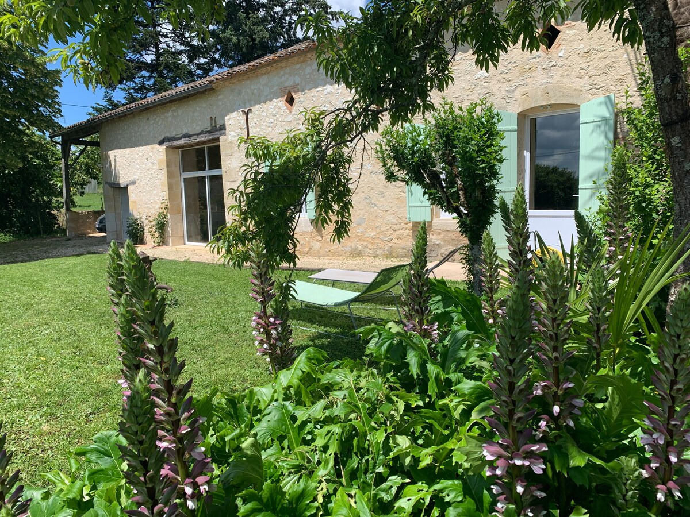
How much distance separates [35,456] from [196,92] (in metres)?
10.9

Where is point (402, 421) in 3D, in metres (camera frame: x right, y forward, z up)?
(0.19, 1.53, -0.55)

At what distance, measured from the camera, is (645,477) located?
3.58 ft

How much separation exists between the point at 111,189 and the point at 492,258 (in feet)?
52.1

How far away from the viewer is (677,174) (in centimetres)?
213

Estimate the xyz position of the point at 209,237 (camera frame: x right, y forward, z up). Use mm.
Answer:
(-3970, 13422, 615)

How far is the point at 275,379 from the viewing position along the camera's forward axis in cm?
190

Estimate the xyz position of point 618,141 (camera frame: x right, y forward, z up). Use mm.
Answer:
(3749, 6277, 1612)

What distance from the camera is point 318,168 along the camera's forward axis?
307 cm

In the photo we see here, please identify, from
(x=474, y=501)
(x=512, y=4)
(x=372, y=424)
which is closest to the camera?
(x=474, y=501)

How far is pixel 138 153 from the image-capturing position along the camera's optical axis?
1429 cm

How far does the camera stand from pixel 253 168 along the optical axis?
3.06 meters

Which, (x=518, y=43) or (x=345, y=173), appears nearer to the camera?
(x=345, y=173)

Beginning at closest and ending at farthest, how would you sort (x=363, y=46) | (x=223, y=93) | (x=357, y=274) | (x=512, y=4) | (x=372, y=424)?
1. (x=372, y=424)
2. (x=363, y=46)
3. (x=512, y=4)
4. (x=357, y=274)
5. (x=223, y=93)

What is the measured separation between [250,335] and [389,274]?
1.56m

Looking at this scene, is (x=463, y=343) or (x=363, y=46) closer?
(x=463, y=343)

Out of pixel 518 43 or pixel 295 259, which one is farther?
pixel 518 43

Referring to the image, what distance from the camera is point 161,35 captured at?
75.1ft

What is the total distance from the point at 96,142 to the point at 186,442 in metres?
17.7

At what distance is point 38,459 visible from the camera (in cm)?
256

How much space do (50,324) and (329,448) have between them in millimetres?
5149

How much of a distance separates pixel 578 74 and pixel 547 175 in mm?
1507

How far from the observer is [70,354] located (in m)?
4.28
